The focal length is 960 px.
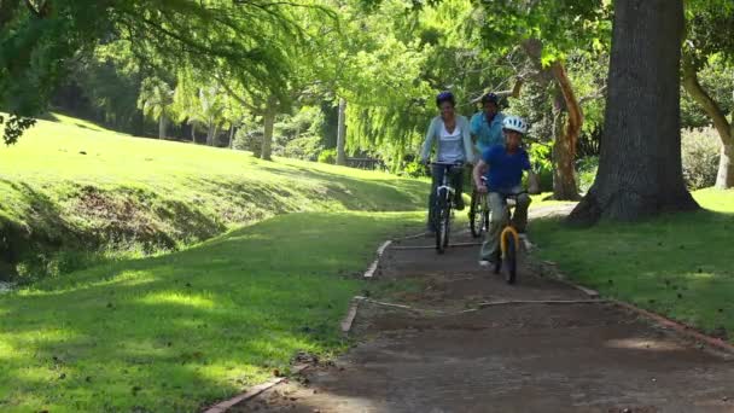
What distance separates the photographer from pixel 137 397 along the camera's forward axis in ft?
19.7

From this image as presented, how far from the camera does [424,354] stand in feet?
26.1

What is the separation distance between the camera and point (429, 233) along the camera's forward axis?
1474 cm

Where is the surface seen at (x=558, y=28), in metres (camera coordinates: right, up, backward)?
(4.18, 3.89, -21.02)

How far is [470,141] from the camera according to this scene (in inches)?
538

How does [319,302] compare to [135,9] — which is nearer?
[319,302]

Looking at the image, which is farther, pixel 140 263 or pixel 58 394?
pixel 140 263

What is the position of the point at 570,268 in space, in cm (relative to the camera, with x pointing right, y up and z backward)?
(266, -81, -1257)

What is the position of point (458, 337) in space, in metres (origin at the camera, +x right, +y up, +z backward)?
(0.82, -1.18, -8.70)

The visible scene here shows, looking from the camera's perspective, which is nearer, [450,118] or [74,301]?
[74,301]

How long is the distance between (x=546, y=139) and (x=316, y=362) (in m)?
36.2

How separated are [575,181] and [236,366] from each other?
23729 millimetres

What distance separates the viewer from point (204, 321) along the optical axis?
28.3ft

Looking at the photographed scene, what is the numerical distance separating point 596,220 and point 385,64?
2815 centimetres

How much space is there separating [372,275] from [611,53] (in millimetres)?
6560

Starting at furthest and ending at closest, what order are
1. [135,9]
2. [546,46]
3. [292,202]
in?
[292,202]
[546,46]
[135,9]

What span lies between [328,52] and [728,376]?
3422cm

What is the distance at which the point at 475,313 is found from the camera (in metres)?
9.84

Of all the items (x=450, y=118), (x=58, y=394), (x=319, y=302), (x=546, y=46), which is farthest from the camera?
(x=546, y=46)

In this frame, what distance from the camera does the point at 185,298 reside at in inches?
385

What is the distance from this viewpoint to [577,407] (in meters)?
6.06

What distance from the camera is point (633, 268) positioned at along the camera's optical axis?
1184 centimetres

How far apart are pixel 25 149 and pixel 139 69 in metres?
10.6
